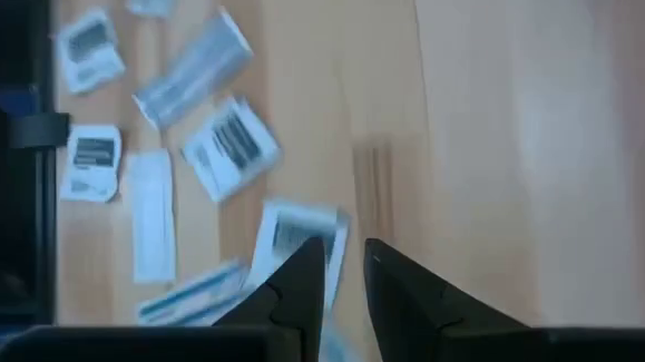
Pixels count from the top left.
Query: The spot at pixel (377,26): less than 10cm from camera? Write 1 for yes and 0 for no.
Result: 0
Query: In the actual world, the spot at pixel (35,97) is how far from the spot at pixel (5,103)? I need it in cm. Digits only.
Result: 3.2
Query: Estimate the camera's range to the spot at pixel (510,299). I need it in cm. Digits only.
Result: 18.3
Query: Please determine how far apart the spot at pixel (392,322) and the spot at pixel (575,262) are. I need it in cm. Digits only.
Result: 14.6
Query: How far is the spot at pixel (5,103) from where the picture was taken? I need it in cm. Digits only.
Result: 28.1
